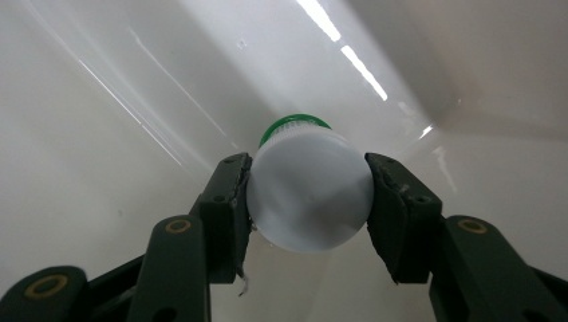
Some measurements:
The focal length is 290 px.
From the camera's point of view, how much farther is the point at (311, 203) than the point at (71, 302)? Answer in a sentence.

The depth of the point at (311, 203) exceeds that of the point at (71, 302) by 3.7cm.

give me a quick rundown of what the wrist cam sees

Two black gripper fingers are holding a rounded white object with a green part at its far end. Behind it is a glossy white surface, like the inside of a bin or basin, with bright light reflections. Nothing else is clearly lying around in view.

Camera-to-point at (496, 93) range? Answer in a sentence.

From the viewpoint of this photo, the point at (496, 93) is 14.1cm away.

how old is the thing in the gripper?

Can't tell its age from a photo.

How much distance separates the camera from the white bottle seen at (308, 197)? Answer in a sentence.

Measured from the camera, the white bottle seen at (308, 197) is 8.8cm away.

How far does the point at (142, 192) lie from the point of view of this shot? Answer in a sentence.

Relative to the camera, the point at (142, 192) sits at a depth of 14.8cm.

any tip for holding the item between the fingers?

Keep a gentle, even grip on both sides.

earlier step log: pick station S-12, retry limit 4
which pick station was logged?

S-12

